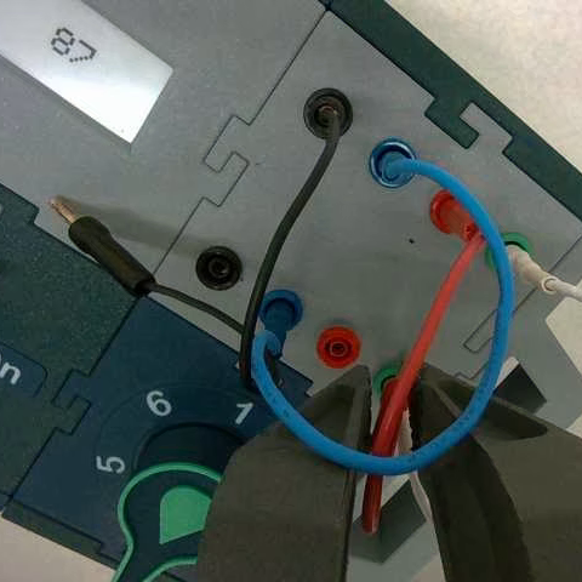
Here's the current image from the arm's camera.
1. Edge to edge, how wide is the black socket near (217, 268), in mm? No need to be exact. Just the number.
14
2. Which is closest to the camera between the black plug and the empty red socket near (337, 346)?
black plug
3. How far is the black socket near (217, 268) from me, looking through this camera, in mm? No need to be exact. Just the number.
159
